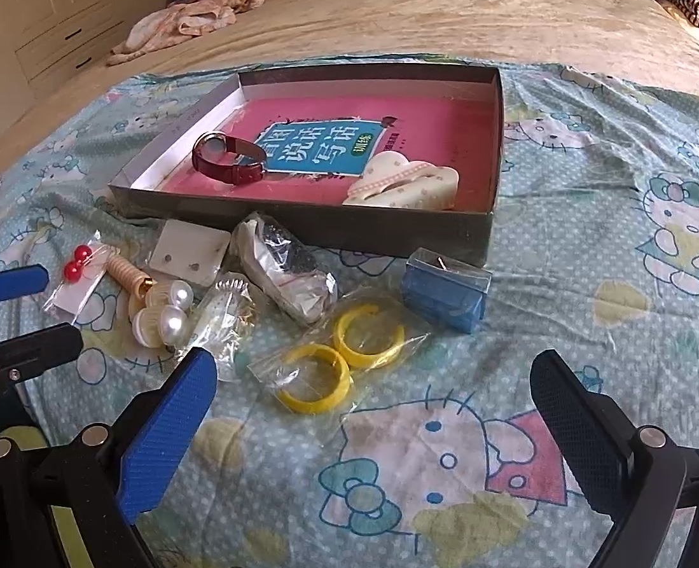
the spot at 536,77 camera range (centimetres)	36.3
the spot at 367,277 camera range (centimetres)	22.9
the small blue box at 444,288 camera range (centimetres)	18.6
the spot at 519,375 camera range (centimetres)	17.4
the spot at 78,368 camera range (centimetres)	22.1
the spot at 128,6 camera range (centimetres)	173.5
